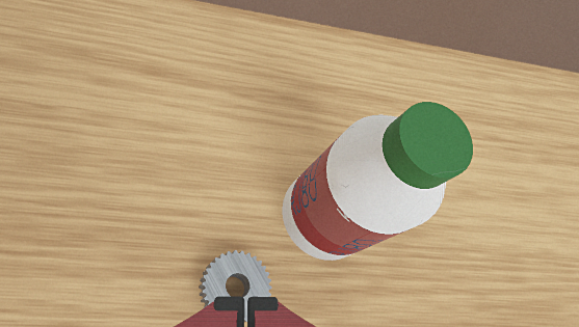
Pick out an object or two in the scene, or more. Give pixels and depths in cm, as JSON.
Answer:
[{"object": "gear", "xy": [238, 270], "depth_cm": 24.0}, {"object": "bottle", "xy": [376, 181], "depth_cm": 19.4}]

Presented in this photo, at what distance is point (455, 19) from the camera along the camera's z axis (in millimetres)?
1379

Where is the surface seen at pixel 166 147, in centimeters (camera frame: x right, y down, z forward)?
(-6.5, -0.8, 26.3)

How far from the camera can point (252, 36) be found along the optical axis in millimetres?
305

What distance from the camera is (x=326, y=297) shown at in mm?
262

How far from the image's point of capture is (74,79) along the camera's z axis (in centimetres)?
26.0

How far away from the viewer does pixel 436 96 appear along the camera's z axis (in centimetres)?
33.3

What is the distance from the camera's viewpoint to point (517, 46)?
1.42 m

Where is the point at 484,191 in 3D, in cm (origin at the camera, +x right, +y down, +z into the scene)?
(12.1, 1.7, 31.8)

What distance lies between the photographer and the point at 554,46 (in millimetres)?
1463

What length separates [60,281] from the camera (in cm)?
22.4

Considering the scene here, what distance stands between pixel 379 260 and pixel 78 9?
218 mm
